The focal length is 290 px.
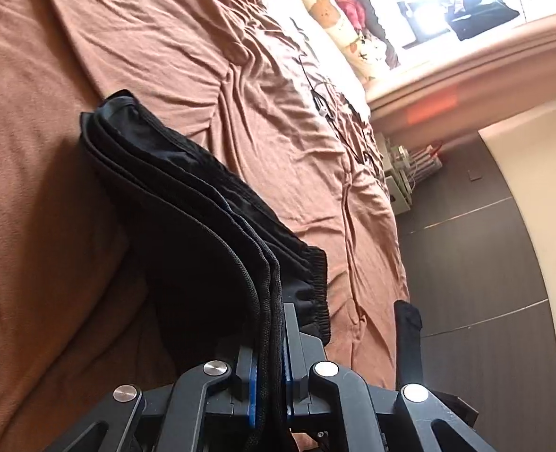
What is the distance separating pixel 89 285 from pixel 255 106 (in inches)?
15.91

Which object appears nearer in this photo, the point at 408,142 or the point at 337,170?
the point at 337,170

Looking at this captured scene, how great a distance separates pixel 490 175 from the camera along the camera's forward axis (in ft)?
5.092

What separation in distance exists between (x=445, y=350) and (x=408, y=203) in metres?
0.946

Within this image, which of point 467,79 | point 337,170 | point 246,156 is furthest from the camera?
point 467,79

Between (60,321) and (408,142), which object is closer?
(60,321)

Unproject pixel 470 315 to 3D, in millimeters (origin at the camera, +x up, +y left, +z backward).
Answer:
(-487, -1077, -1308)

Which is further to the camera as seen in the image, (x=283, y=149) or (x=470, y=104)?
(x=470, y=104)

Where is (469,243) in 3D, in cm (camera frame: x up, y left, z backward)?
(-9.9, -116.5, -148.7)

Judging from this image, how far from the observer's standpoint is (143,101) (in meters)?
0.271

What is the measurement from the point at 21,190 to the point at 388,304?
2.459ft

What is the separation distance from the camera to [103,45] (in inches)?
9.35

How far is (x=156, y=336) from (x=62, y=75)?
24.9 cm

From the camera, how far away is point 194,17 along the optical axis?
0.397 metres

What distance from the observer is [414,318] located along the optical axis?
78.5 centimetres

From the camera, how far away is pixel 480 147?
1662 mm

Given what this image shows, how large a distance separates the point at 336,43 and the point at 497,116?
49.47 inches

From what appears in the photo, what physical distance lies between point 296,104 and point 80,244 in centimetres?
50.7

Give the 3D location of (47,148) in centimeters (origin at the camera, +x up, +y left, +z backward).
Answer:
(6.1, 17.7, -16.6)

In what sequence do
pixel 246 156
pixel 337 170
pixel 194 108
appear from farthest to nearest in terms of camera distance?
pixel 337 170 > pixel 246 156 > pixel 194 108

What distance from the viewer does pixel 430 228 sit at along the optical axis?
5.575 ft

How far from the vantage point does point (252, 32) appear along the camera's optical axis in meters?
0.553

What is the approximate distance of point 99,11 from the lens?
24.2cm
